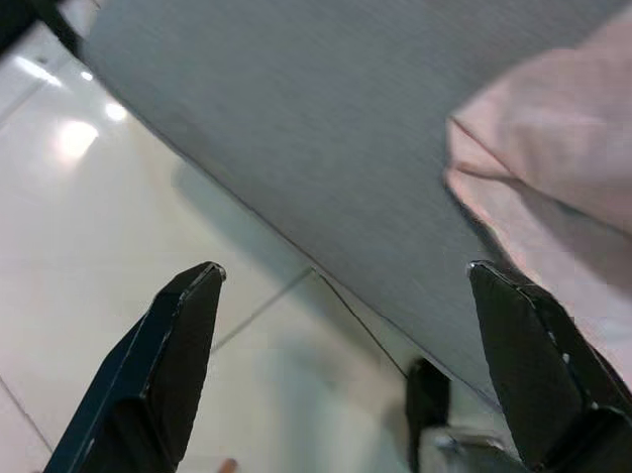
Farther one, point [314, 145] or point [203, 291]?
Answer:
Point [314, 145] is the more distant one.
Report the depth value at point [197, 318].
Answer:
About 9.3 cm.
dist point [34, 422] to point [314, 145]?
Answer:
It comes to 77.4 cm.
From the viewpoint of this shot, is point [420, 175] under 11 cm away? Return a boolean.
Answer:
False
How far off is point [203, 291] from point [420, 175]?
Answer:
It comes to 20.2 cm.
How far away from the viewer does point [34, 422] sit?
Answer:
73.1 cm or so.
